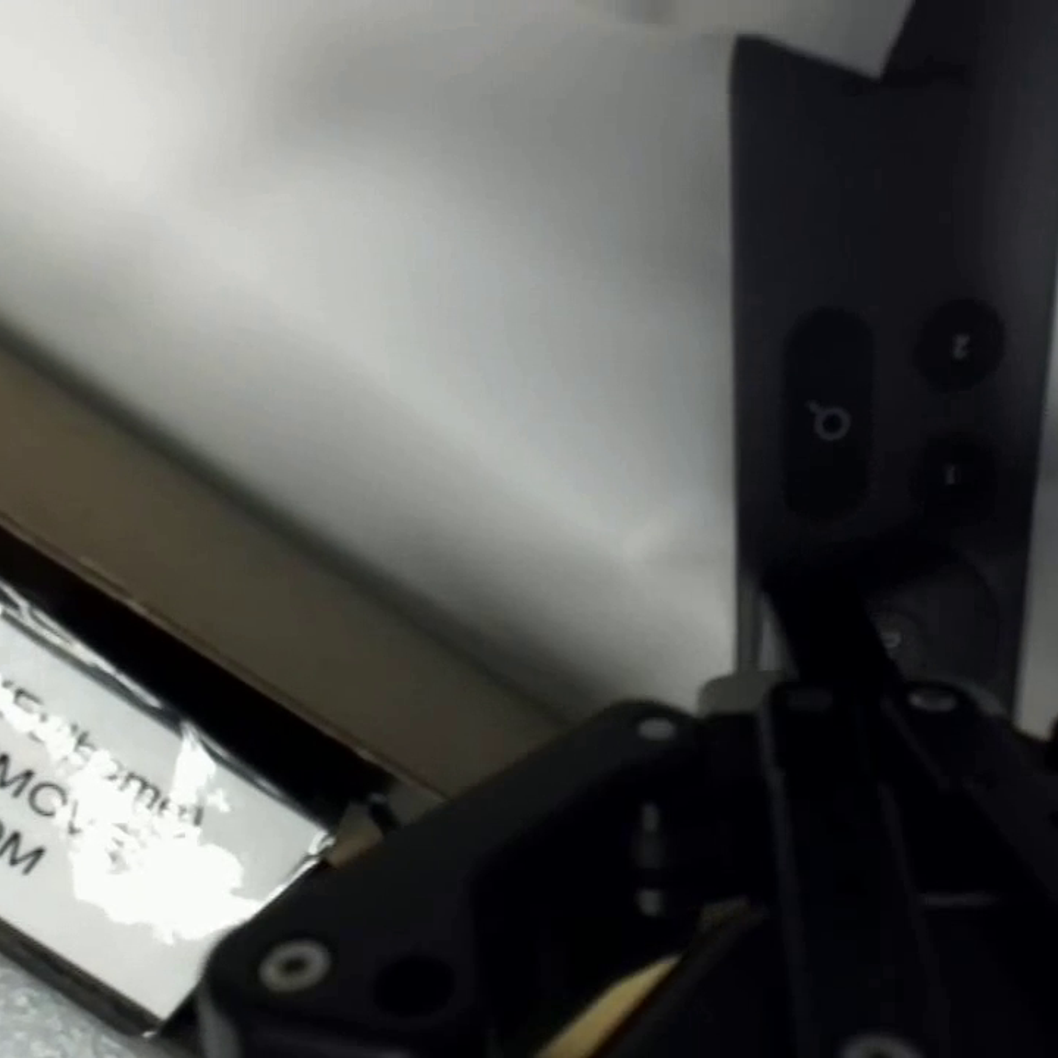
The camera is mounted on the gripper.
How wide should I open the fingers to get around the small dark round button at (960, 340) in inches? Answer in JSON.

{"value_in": 0.5}

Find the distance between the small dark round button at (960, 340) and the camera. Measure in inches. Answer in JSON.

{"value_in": 6.0}

